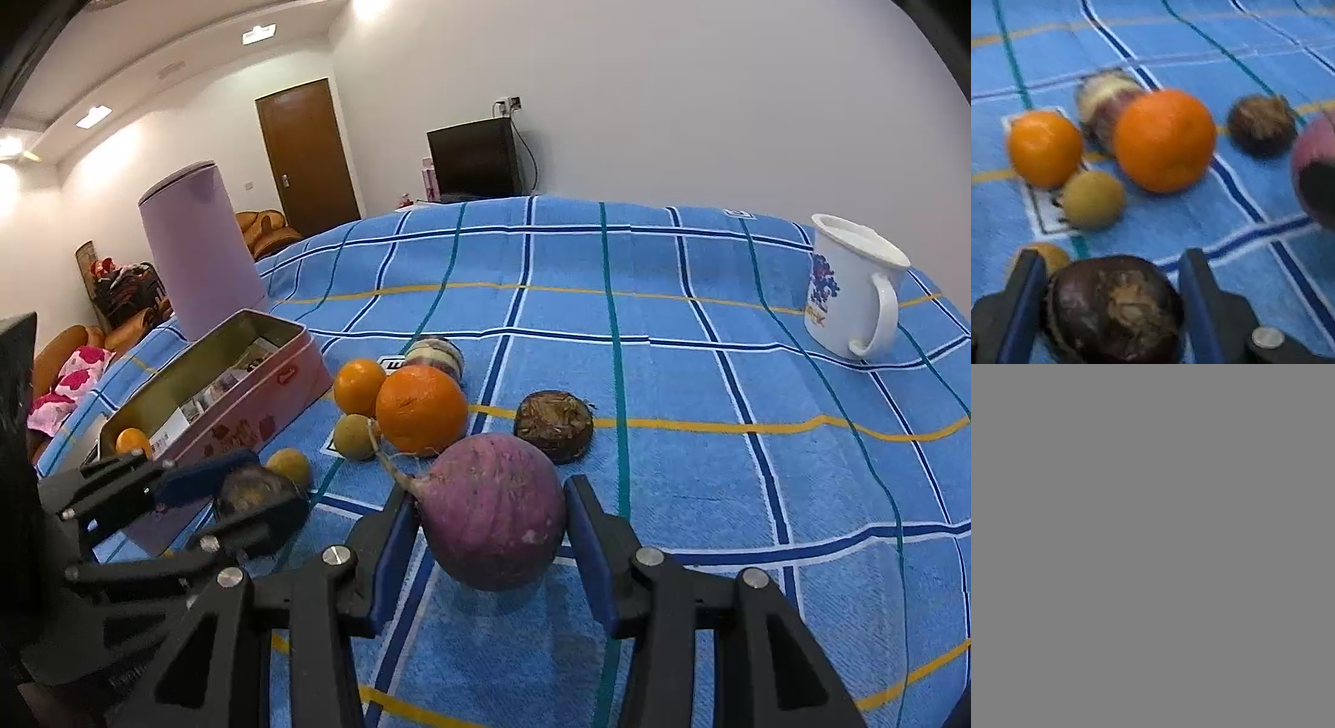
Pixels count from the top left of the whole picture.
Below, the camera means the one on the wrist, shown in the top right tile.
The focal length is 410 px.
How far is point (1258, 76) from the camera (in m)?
0.27
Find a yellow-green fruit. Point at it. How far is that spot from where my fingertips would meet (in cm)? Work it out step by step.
Where the fingertips would meet: pixel (1111, 264), depth ≈ 13.1 cm
Yellow-green fruit: pixel (1094, 199), depth ≈ 17.0 cm
Forward = object depth - fingertip depth = 17.0 - 13.1 = 3.9 cm
Right of the fingertips ≈ -0.7 cm
Down from the fingertips ≈ -1.7 cm
Distance = √(forward² + right² + down²) = √(3.9² + (-0.7)² + (-1.7)²) = 4.3 cm
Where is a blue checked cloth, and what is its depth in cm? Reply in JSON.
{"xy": [1191, 22], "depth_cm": 34.4}
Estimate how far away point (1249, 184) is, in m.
0.19
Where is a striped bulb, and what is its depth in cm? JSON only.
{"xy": [1104, 96], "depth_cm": 20.4}
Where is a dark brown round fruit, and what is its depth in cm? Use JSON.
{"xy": [1115, 317], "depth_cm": 9.9}
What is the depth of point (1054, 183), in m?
0.19
